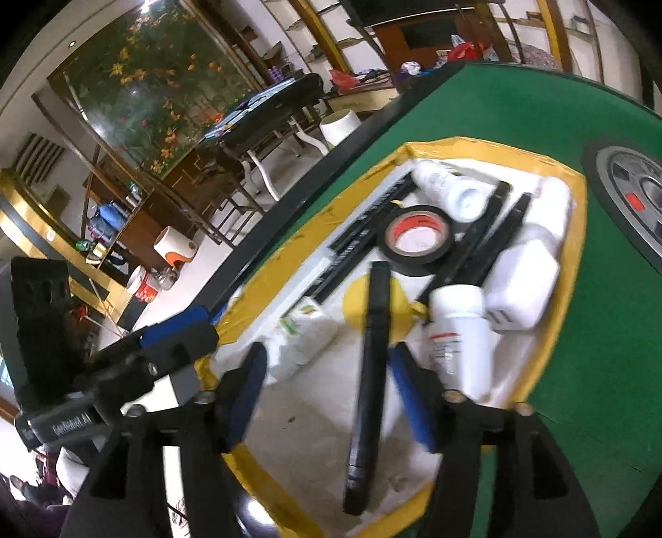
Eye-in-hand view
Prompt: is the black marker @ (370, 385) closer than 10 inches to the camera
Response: Yes.

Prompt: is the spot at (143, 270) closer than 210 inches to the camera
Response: Yes.

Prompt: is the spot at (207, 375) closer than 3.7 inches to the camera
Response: No.

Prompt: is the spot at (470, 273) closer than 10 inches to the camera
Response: Yes.

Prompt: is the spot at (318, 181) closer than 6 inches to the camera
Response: No.

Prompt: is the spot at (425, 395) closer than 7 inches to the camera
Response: Yes.

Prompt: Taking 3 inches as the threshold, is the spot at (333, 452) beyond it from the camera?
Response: Yes.

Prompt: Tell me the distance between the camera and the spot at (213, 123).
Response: Looks like 90.8 inches.

